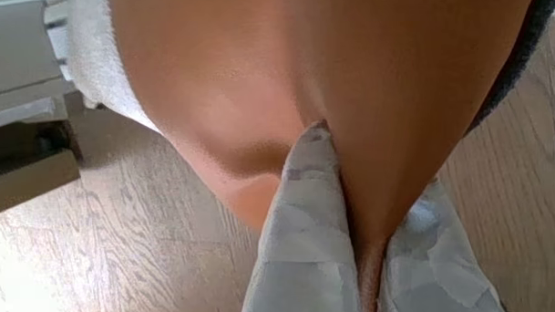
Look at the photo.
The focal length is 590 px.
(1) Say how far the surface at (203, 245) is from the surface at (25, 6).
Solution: 33.7 cm
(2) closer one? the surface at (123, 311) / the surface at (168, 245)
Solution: The surface at (168, 245)
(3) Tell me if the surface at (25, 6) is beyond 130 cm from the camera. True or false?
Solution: False
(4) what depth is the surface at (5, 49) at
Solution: 62.1 cm
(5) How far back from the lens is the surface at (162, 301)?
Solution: 82.8 cm
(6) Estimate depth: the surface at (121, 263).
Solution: 85.7 cm
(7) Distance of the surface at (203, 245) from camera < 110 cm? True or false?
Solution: True
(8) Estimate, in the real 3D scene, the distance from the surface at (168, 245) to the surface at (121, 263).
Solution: 11.9 cm
